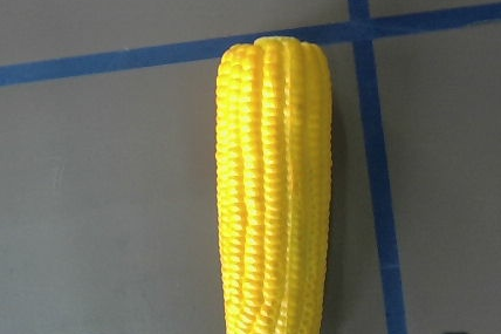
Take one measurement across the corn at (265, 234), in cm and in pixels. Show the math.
True size ≈ 4.7 cm
Opposite edges: (219, 234), (327, 234)
Size in the image = 327 − 219 = 108 px
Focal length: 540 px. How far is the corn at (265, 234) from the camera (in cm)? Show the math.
Distance from the camera = focal length × true size / size in the image = 540 × 4.7 / 108 = 23.5 cm
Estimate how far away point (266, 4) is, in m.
0.264
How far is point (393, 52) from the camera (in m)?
0.263
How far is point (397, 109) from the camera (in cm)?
26.4
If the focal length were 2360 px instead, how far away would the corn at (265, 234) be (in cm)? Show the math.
Distance from the camera = focal length × true size / size in the image = 2360 × 4.7 / 108 = 102.7 cm
